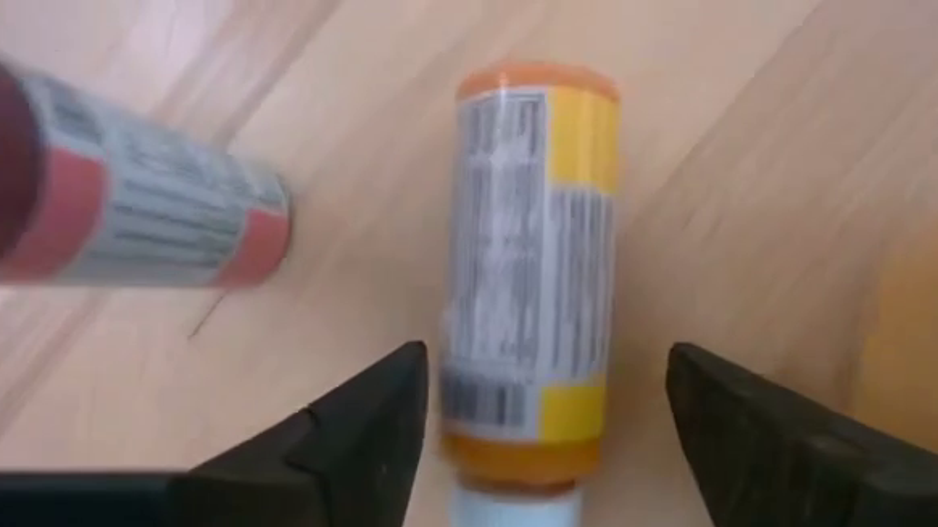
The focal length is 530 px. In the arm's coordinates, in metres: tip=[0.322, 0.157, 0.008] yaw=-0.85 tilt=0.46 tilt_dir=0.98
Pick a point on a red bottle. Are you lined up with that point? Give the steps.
Red bottle: at (131, 192)
Where the gripper would land: (541, 377)
Gap right in the picture ≈ -0.068 m
Gap up in the picture ≈ 0.032 m
Picture right, in the arm's axes = (cos(yaw), sin(yaw)) = (cos(-0.85), sin(-0.85)) = (0.660, -0.751)
Picture up, in the arm's axes = (-sin(yaw), cos(yaw)) = (0.751, 0.660)
Move = gap right · picture right + gap up · picture up = -0.068 · (0.660, -0.751) + 0.032 · (0.751, 0.660) = (-0.021, 0.072) m
Goal = tip + move = (0.322, 0.157) + (-0.021, 0.072) = (0.301, 0.229) m
Distance to move = √((-0.021)² + 0.072²) = 0.075 m
Lined up (within 0.02 m)? 0.075 ≥ 0.02, so no
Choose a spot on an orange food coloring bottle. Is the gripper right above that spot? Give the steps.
Orange food coloring bottle: at (526, 265)
Where the gripper would land: (541, 377)
Gap right in the picture ≈ -0.002 m
Gap up in the picture ≈ 0.022 m
Picture right, in the arm's axes = (cos(yaw), sin(yaw)) = (cos(-0.85), sin(-0.85)) = (0.660, -0.751)
Picture up, in the arm's axes = (-sin(yaw), cos(yaw)) = (0.751, 0.660)
Move = gap right · picture right + gap up · picture up = -0.002 · (0.660, -0.751) + 0.022 · (0.751, 0.660) = (0.015, 0.016) m
Goal = tip + move = (0.322, 0.157) + (0.015, 0.016) = (0.337, 0.173) m
Distance to move = √(0.015² + 0.016²) = 0.022 m
Lined up (within 0.02 m)? 0.022 ≥ 0.02, so no
